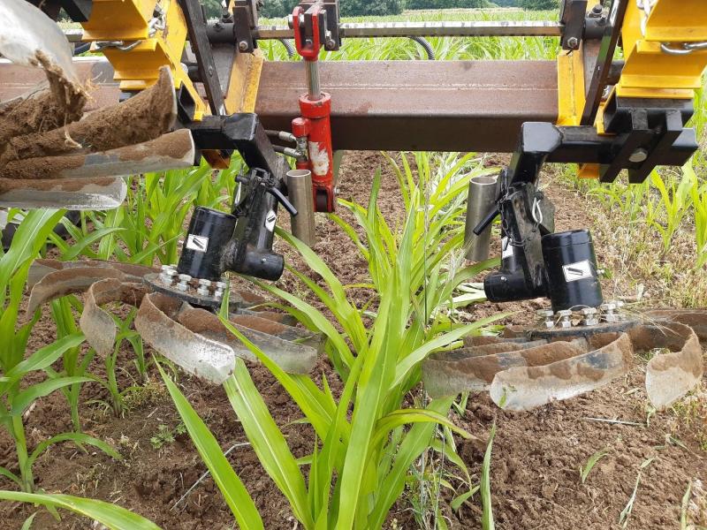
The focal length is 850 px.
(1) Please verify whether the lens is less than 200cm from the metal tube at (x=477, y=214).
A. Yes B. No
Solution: A.
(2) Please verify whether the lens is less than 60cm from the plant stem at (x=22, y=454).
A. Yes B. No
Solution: B.
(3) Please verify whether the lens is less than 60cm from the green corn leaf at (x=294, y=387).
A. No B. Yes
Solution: A.
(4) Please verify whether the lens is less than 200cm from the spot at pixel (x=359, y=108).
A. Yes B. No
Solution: A.
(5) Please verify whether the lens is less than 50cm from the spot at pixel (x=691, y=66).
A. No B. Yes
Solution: A.
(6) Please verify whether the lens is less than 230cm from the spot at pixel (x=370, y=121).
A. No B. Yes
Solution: B.
